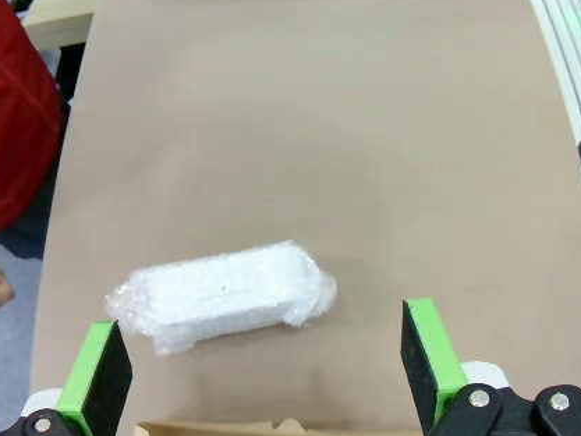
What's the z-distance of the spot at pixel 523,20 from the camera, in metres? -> 0.575 metres
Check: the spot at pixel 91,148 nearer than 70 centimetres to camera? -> yep
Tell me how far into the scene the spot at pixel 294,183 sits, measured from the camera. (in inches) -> 20.5 inches
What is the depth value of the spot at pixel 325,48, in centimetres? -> 57.5 centimetres
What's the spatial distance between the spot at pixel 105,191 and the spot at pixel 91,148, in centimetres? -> 6.1 centimetres
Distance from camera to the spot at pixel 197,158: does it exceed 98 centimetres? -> nope
